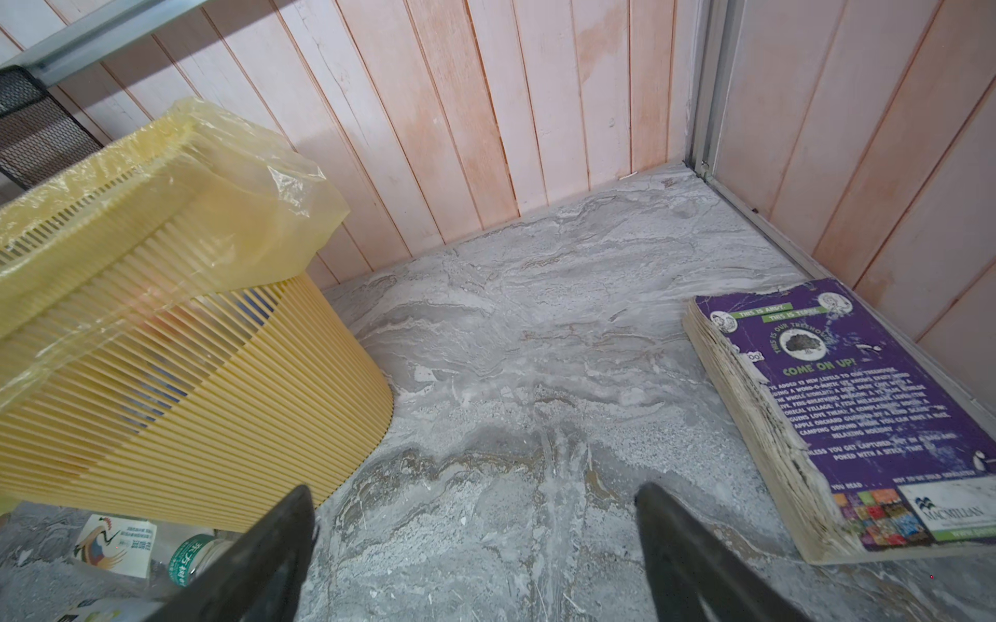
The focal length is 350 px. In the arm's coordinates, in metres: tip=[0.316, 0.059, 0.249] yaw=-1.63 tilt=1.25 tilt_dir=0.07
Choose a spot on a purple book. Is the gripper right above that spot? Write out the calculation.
Purple book: pixel (862, 410)
Where the gripper would land: (579, 599)
Error right in the image ≈ 0.222 m
Error up in the image ≈ 0.089 m
Image right, in the arm's axes = (cos(yaw), sin(yaw)) = (cos(-1.63), sin(-1.63)) = (-0.059, -0.998)
Image up, in the arm's axes = (-sin(yaw), cos(yaw)) = (0.998, -0.059)
Move = error right · image right + error up · image up = 0.222 · (-0.059, -0.998) + 0.089 · (0.998, -0.059) = (0.076, -0.227) m
New position = tip + move = (0.316, 0.059) + (0.076, -0.227) = (0.392, -0.168) m
Distance to move = √(0.076² + (-0.227)²) = 0.239 m
Lined up (within 0.02 m)? 0.239 ≥ 0.02, so no
